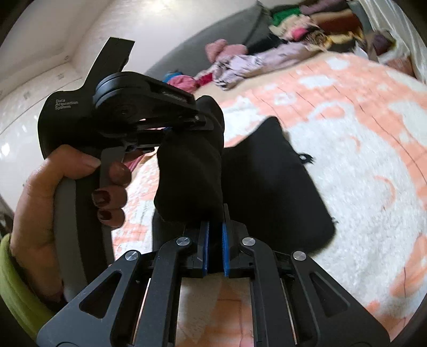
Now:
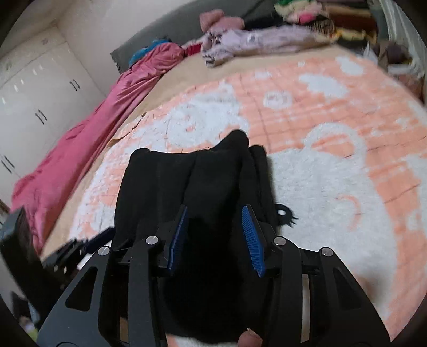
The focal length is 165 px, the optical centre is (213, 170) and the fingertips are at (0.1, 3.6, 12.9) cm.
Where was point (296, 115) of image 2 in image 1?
[300, 104]
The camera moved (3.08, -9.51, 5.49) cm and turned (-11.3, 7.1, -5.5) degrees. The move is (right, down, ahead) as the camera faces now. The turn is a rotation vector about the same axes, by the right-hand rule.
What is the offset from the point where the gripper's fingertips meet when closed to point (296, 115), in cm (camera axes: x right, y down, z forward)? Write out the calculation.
Match in image 1: (300, 104)
Lens distortion: too large to triangulate
Estimated depth ≈ 23.8 cm
Right of the camera ≈ 13.9 cm
Down from the camera ≈ -9.0 cm
Offset = (right, down, depth) - fingertips = (13.9, -9.0, 23.8) - (0.1, 3.6, 12.9) = (13.8, -12.6, 10.9) cm
Between the fingers? no
